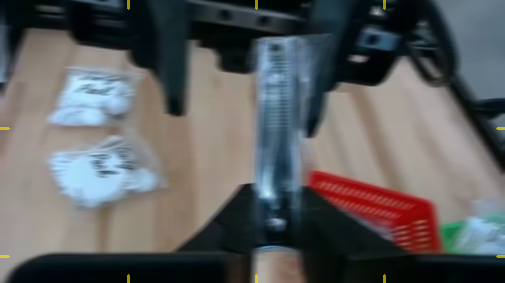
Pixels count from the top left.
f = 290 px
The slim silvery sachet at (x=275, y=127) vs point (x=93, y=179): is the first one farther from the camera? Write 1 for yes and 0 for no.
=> 0
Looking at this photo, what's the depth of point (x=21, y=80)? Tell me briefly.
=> Maybe 36.4 cm.
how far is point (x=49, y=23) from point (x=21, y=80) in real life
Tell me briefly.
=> Best guess: 10.9 cm.
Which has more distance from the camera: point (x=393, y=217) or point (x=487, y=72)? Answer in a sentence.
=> Point (x=487, y=72) lies farther out.
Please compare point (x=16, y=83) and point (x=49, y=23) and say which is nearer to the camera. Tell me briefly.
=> Point (x=16, y=83), I think.
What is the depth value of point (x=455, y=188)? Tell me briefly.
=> Looks like 42.5 cm.
